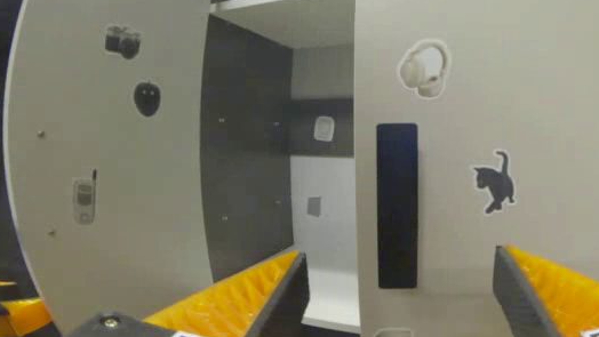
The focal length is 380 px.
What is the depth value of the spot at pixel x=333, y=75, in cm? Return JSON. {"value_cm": 67.8}
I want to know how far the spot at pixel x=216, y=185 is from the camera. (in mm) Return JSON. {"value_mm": 507}
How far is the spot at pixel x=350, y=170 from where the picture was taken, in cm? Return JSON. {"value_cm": 69.5}
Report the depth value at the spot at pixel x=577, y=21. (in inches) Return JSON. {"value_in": 9.1}
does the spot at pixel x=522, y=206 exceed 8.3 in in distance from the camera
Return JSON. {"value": true}
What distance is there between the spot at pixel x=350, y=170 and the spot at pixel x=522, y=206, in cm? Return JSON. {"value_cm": 43.7}
